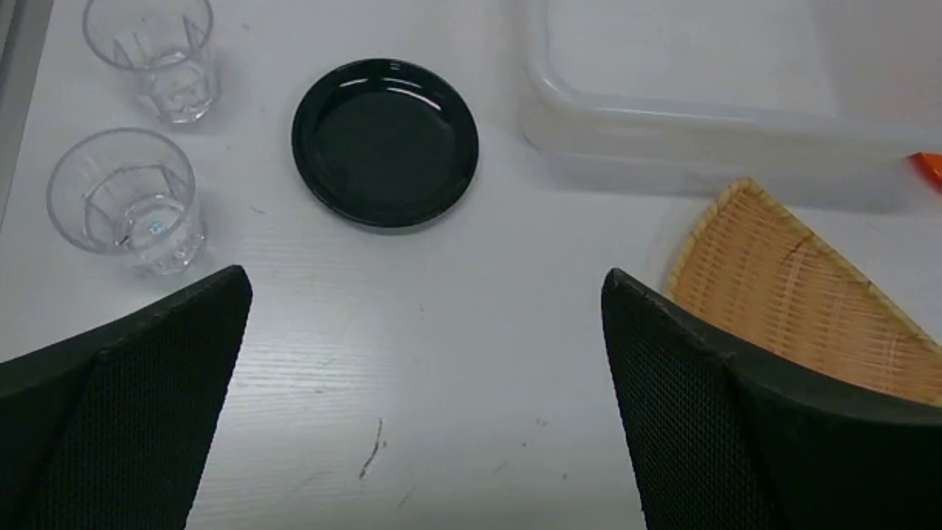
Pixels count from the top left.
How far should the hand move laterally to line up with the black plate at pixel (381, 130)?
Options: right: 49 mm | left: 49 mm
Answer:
left: 49 mm
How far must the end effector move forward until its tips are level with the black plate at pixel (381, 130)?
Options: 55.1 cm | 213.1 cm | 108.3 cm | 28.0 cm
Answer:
28.0 cm
